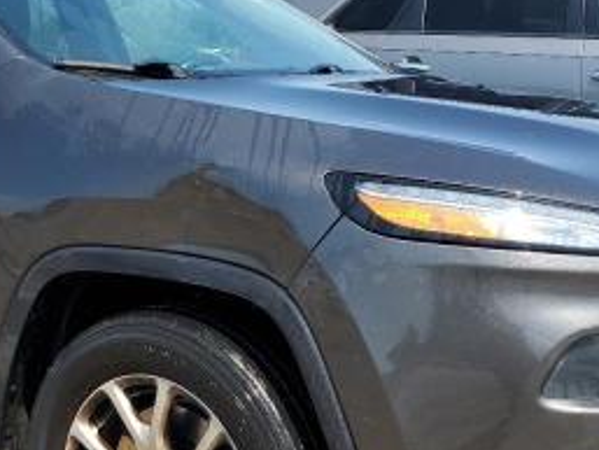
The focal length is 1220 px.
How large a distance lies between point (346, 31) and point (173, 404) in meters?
4.97

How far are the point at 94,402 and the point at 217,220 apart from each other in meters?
0.54

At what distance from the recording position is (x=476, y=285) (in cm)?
223

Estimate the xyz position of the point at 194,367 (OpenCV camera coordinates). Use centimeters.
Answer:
(-22, 29, 248)

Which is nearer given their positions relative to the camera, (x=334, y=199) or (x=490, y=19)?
(x=334, y=199)

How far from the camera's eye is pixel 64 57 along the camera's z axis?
2982 millimetres

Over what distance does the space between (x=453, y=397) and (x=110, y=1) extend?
5.48 feet

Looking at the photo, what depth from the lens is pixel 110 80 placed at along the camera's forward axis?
110 inches

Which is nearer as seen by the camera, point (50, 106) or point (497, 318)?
point (497, 318)

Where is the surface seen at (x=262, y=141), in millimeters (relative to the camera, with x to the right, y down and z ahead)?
(-77, -169, 2474)

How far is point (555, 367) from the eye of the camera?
222cm

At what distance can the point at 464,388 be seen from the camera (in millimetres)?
2236

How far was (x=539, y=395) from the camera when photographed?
2207mm

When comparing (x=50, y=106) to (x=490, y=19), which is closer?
(x=50, y=106)

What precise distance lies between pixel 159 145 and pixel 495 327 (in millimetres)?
814

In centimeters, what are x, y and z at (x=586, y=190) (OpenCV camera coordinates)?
(52, -6, 231)

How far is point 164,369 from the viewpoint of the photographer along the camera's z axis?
8.32ft

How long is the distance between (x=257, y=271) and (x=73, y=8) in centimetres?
120

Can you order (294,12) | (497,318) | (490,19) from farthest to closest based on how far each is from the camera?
1. (490,19)
2. (294,12)
3. (497,318)

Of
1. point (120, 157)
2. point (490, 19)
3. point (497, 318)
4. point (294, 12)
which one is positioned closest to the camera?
point (497, 318)

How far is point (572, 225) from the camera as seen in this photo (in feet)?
7.46

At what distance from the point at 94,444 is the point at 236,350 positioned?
448 mm

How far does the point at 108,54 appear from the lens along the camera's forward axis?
3.12 m
